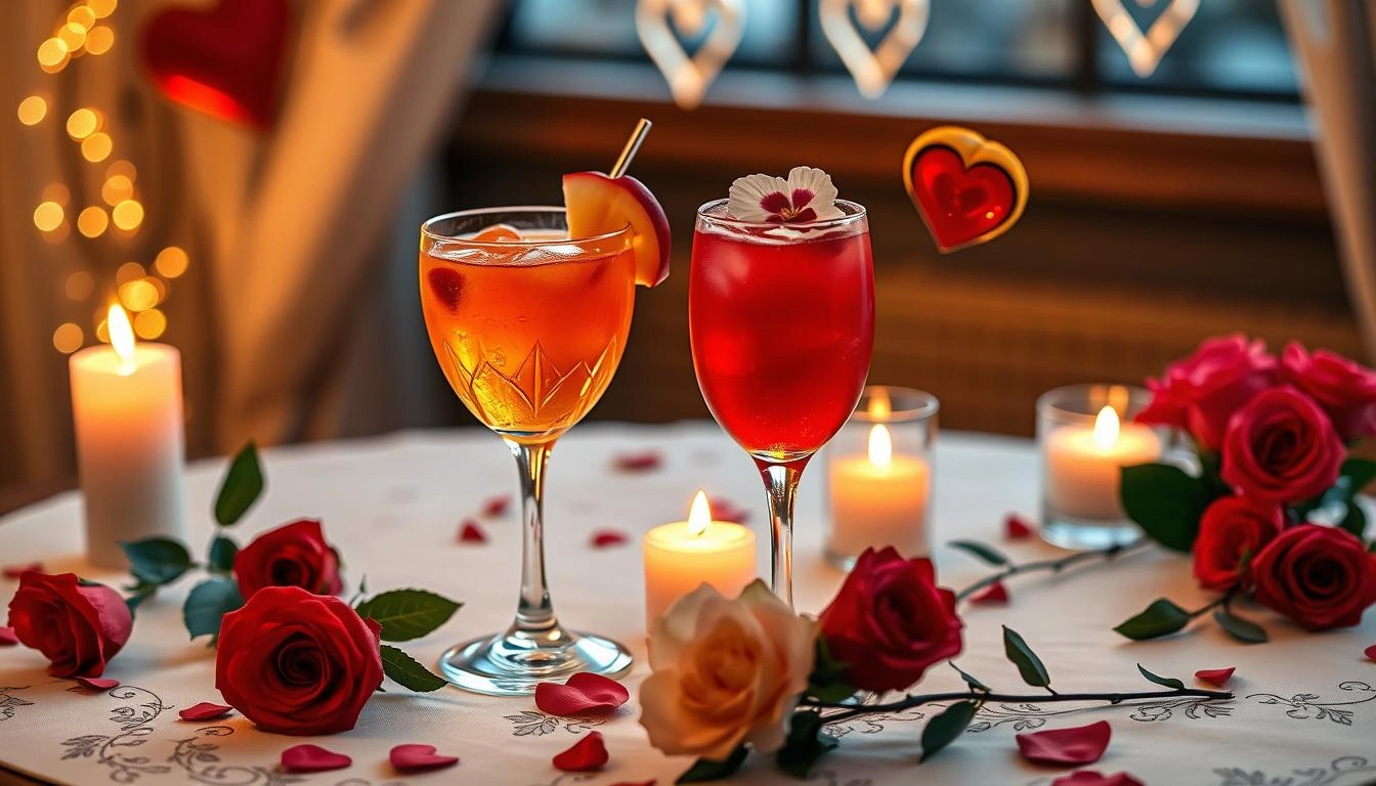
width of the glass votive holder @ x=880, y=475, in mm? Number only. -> 54
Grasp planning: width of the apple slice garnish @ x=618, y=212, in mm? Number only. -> 35
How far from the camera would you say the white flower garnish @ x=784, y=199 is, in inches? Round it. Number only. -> 40
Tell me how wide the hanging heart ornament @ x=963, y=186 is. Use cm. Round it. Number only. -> 6
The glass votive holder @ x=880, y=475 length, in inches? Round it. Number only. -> 4
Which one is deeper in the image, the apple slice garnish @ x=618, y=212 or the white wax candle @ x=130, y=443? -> white wax candle
